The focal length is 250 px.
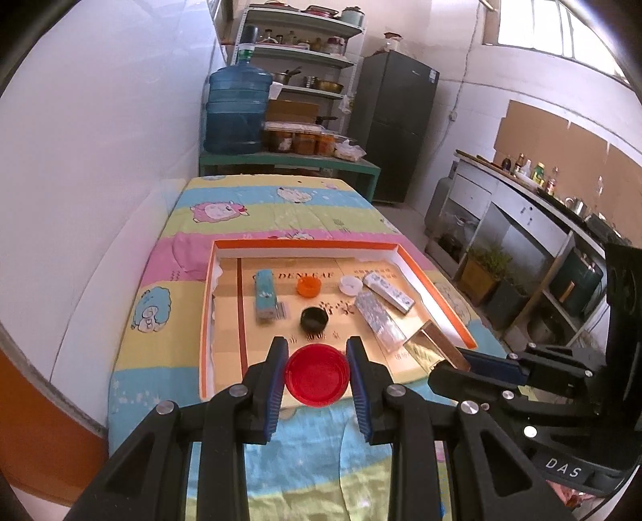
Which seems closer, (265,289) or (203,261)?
(265,289)

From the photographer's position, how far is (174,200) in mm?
491

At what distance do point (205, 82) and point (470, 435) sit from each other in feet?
3.56

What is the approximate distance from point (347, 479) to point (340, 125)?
7.390ft

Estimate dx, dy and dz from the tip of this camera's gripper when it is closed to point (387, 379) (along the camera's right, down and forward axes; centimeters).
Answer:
(2.7, 0.4, -4.4)

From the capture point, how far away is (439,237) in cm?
155.3

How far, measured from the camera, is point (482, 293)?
117.8 cm

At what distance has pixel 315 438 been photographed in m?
0.18

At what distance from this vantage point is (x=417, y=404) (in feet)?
0.23

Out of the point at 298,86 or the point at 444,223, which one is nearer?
the point at 444,223

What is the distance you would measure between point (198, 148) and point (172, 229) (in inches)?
22.85

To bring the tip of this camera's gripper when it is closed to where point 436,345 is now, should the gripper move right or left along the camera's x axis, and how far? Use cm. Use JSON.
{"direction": "right", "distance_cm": 6.8}

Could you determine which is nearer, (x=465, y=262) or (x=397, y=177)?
(x=465, y=262)

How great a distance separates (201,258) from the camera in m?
0.34

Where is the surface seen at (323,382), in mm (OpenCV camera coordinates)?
(2, 47, 106)

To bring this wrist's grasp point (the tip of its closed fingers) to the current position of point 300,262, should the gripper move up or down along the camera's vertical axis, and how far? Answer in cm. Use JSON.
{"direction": "up", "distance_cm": 6.0}

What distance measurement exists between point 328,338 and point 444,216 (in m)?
1.53

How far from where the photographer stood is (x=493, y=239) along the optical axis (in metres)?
1.24

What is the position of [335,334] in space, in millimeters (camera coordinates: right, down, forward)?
(19, 61, 269)

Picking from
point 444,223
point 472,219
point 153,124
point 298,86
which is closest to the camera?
point 153,124

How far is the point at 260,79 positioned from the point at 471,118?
70.68 inches

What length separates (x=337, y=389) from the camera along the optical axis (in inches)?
4.08

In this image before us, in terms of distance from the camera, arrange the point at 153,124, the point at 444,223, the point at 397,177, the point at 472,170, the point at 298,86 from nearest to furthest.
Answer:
the point at 153,124
the point at 472,170
the point at 444,223
the point at 298,86
the point at 397,177

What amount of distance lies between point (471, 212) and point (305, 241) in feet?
4.28

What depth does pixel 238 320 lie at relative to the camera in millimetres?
256

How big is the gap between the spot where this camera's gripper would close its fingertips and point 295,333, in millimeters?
133

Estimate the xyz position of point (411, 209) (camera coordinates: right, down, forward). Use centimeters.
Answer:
(94.9, -71.5, 233.0)
